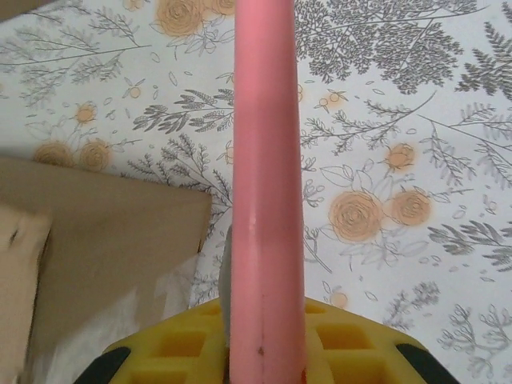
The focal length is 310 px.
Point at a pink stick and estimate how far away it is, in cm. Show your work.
Pixel: (266, 160)
Opposite edges: (234, 192), (301, 192)
Size in pixels = 301 - 234 = 67 px
Real size: about 1.2 cm
Depth = focal length * real size / size in pixels = 310 * 1.2 / 67 = 5.6 cm
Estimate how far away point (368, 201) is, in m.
0.238
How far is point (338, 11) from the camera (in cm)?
24.3
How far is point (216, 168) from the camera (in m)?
0.253
